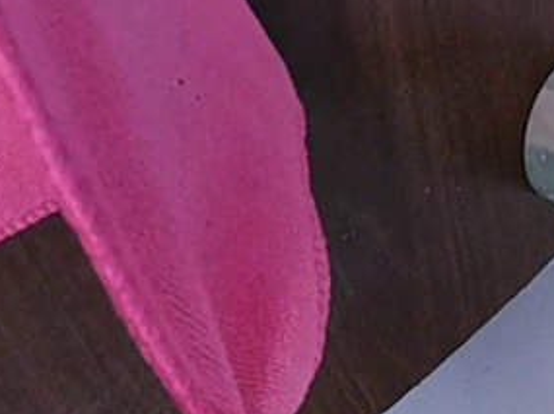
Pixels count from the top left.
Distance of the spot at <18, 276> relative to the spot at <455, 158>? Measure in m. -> Approximately 0.182 metres.
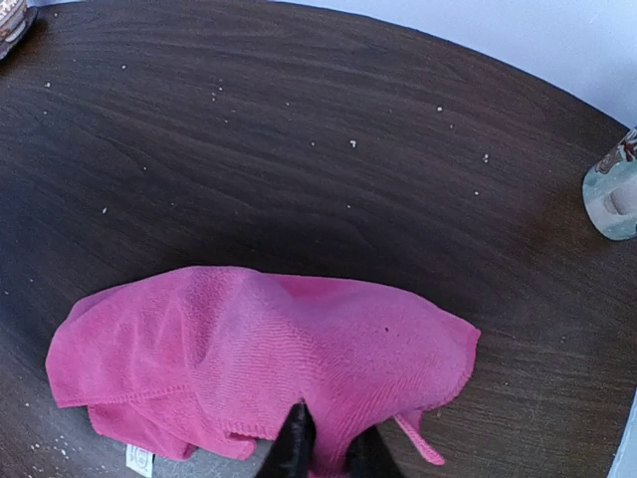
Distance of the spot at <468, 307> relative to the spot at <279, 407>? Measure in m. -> Approximately 0.176 metres.
